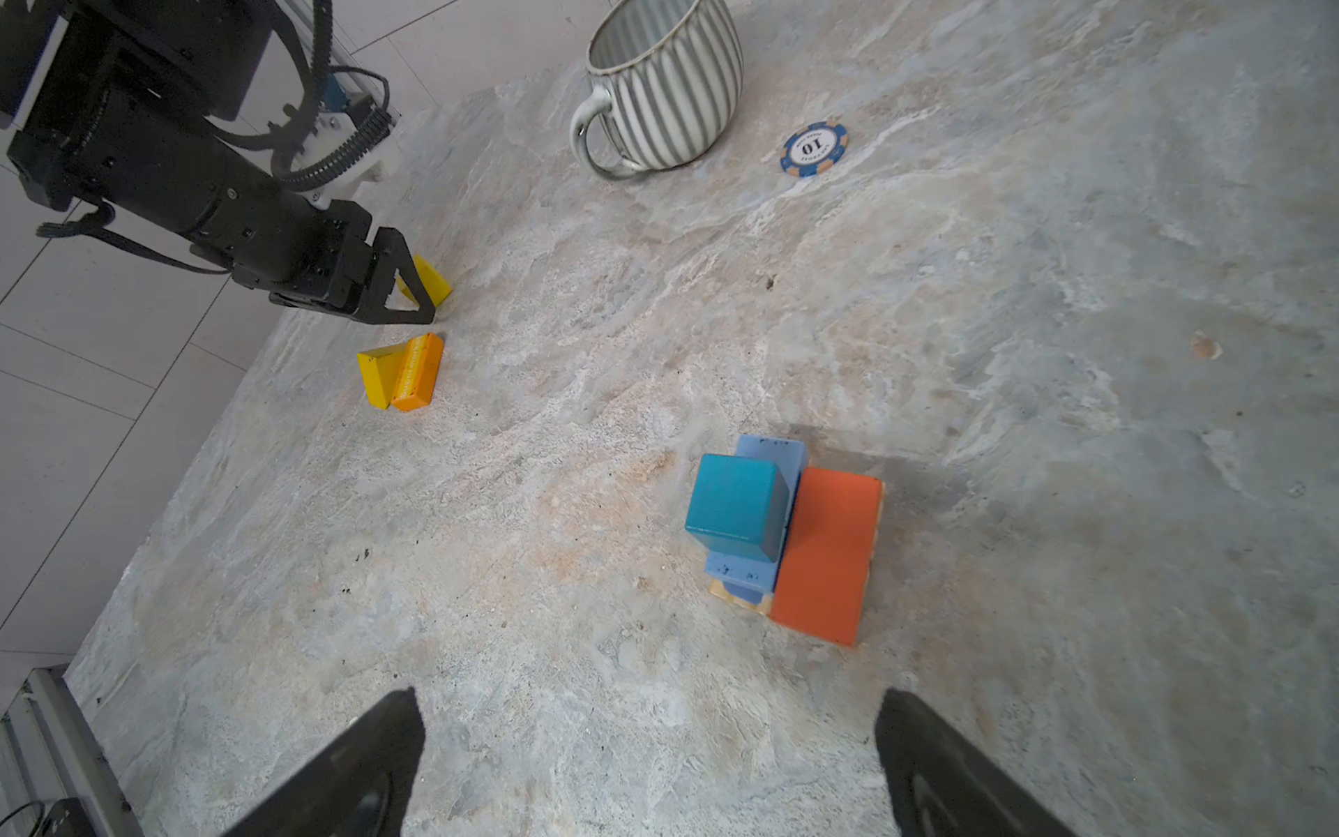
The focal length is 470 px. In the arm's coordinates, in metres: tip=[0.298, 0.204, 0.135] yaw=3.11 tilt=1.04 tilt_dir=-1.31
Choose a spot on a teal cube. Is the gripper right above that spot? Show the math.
Teal cube: at (736, 508)
Where the gripper would land: (772, 722)
Gap right in the picture ≈ 0.009 m (measured parallel to the ground, though from here the point appears left of the landing spot)
Gap up in the picture ≈ 0.063 m
Picture right, in the arm's axes = (cos(yaw), sin(yaw)) = (cos(3.11), sin(3.11)) = (-1.000, 0.032)
Picture up, in the arm's axes = (-sin(yaw), cos(yaw)) = (-0.032, -1.000)
Move = gap right × picture right + gap up × picture up = 0.009 × (-1.000, 0.032) + 0.063 × (-0.032, -1.000) = (-0.011, -0.063) m
New position = tip + move = (0.298, 0.204) + (-0.011, -0.063) = (0.287, 0.141) m
Length of the move = √((-0.011)² + (-0.063)²) = 0.064 m
Lined up (within 0.02 m)? 0.064 ≥ 0.02, so no
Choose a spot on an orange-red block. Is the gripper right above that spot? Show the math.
Orange-red block: at (830, 552)
Where the gripper would land: (772, 722)
Gap right in the picture ≈ 0.036 m
Gap up in the picture ≈ 0.053 m
Picture right, in the arm's axes = (cos(yaw), sin(yaw)) = (cos(3.11), sin(3.11)) = (-1.000, 0.032)
Picture up, in the arm's axes = (-sin(yaw), cos(yaw)) = (-0.032, -1.000)
Move = gap right × picture right + gap up × picture up = 0.036 × (-1.000, 0.032) + 0.053 × (-0.032, -1.000) = (-0.038, -0.052) m
New position = tip + move = (0.298, 0.204) + (-0.038, -0.052) = (0.260, 0.152) m
Length of the move = √((-0.038)² + (-0.052)²) = 0.064 m
Lined up (within 0.02 m)? 0.064 ≥ 0.02, so no
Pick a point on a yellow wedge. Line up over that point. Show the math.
Yellow wedge: at (377, 377)
Where the gripper would land: (772, 722)
Gap right in the picture ≈ -0.283 m
Gap up in the picture ≈ 0.235 m
Picture right, in the arm's axes = (cos(yaw), sin(yaw)) = (cos(3.11), sin(3.11)) = (-1.000, 0.032)
Picture up, in the arm's axes = (-sin(yaw), cos(yaw)) = (-0.032, -1.000)
Move = gap right × picture right + gap up × picture up = -0.283 × (-1.000, 0.032) + 0.235 × (-0.032, -1.000) = (0.275, -0.244) m
New position = tip + move = (0.298, 0.204) + (0.275, -0.244) = (0.573, -0.040) m
Length of the move = √(0.275² + (-0.244)²) = 0.368 m
Lined up before moving (within 0.02 m)? 0.368 ≥ 0.02, so no
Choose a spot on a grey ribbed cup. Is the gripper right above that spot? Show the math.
Grey ribbed cup: at (663, 88)
Where the gripper would land: (772, 722)
Gap right in the picture ≈ -0.006 m
Gap up in the picture ≈ 0.320 m
Picture right, in the arm's axes = (cos(yaw), sin(yaw)) = (cos(3.11), sin(3.11)) = (-1.000, 0.032)
Picture up, in the arm's axes = (-sin(yaw), cos(yaw)) = (-0.032, -1.000)
Move = gap right × picture right + gap up × picture up = -0.006 × (-1.000, 0.032) + 0.320 × (-0.032, -1.000) = (-0.004, -0.320) m
New position = tip + move = (0.298, 0.204) + (-0.004, -0.320) = (0.294, -0.116) m
Length of the move = √((-0.004)² + (-0.320)²) = 0.320 m
Lined up (within 0.02 m)? 0.320 ≥ 0.02, so no
